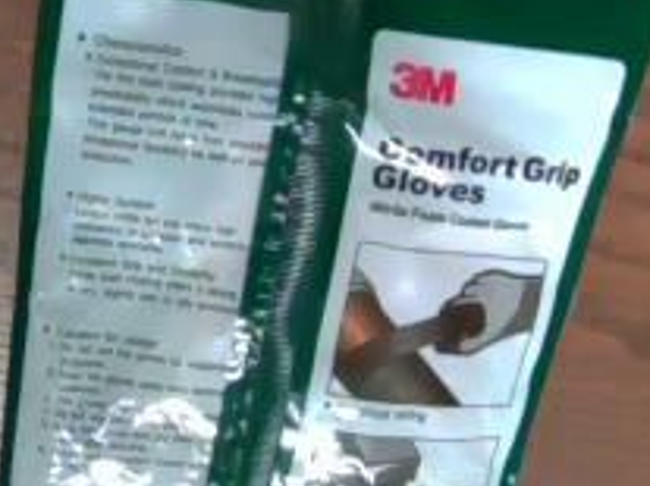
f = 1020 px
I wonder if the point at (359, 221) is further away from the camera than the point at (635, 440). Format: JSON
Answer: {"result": false}
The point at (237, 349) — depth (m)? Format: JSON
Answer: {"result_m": 0.249}
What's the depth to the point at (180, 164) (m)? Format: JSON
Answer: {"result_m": 0.237}
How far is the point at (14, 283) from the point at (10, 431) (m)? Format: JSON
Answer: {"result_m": 0.038}
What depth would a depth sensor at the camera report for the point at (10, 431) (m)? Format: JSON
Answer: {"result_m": 0.247}
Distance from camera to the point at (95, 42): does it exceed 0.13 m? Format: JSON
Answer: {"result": true}
